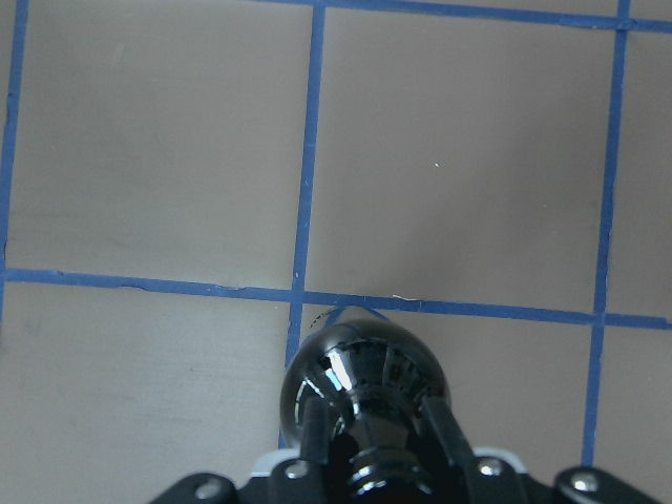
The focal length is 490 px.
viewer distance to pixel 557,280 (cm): 39
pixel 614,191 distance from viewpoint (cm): 39
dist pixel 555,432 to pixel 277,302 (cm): 25
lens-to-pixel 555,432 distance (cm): 39
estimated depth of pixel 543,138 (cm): 39
